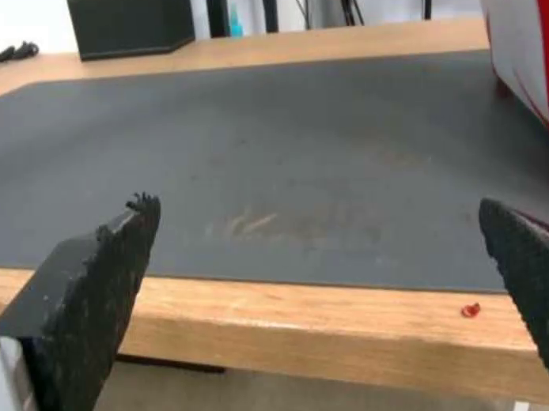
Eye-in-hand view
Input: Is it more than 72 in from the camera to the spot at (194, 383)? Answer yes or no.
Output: No.
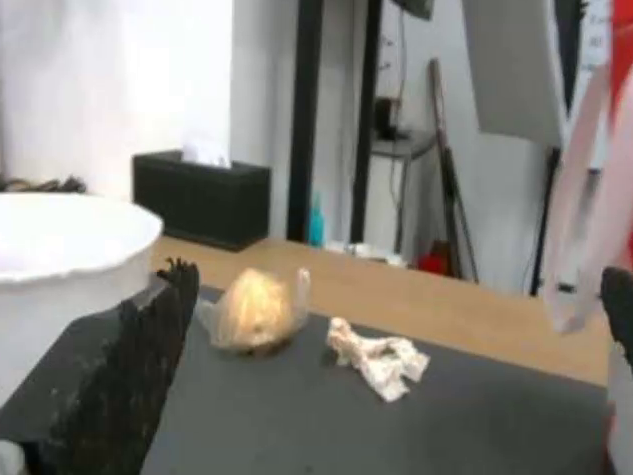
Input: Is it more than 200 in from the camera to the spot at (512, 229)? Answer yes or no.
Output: No.
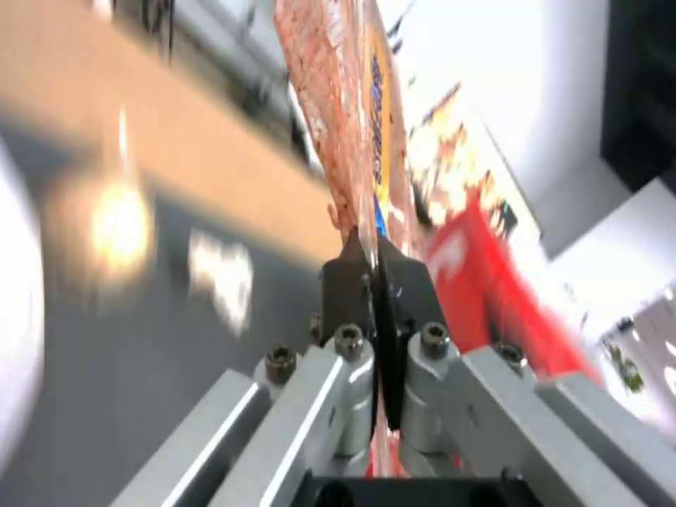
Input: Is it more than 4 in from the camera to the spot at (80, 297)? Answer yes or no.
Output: Yes.
